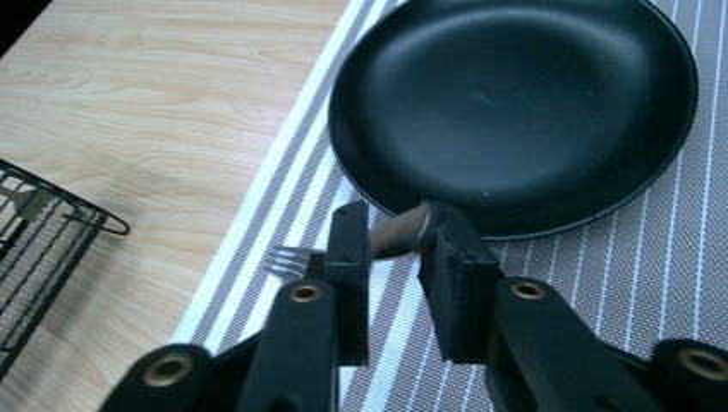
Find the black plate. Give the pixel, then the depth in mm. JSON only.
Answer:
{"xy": [515, 103], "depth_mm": 247}

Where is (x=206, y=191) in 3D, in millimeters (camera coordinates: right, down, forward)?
(-125, -13, 298)

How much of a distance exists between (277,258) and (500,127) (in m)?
0.171

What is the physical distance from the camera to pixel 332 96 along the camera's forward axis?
0.873 feet

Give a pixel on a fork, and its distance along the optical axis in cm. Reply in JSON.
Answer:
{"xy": [296, 258], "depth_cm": 24.5}

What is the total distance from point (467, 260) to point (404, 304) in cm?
14.8

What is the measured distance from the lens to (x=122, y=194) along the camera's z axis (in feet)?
1.061

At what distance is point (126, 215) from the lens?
0.311 m

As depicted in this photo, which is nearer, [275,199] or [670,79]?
[670,79]

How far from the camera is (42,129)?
15.84 inches

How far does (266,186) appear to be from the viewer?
0.926 ft

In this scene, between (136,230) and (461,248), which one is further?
(136,230)

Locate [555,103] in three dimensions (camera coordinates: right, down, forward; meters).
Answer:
(0.124, -0.067, 0.239)

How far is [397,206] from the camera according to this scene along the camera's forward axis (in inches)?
8.59

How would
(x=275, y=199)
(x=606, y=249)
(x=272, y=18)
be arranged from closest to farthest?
(x=606, y=249) → (x=275, y=199) → (x=272, y=18)

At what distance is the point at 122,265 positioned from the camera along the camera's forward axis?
0.949 ft

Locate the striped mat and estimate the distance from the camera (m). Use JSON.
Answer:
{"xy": [600, 275], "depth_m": 0.196}

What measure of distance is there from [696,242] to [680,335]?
0.049m

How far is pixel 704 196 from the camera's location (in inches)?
7.78

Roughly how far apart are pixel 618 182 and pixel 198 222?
0.277 metres
